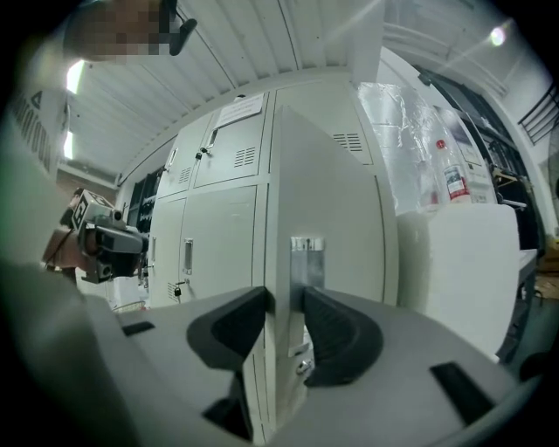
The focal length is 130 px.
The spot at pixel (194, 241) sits 36 centimetres from the camera.
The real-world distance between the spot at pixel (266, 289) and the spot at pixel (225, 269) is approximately 26 centimetres.
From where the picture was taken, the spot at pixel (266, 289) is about 10 centimetres away.
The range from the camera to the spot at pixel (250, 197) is 33 centimetres.
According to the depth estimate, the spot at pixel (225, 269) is 31 centimetres from the camera.
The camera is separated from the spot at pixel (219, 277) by 31 centimetres.
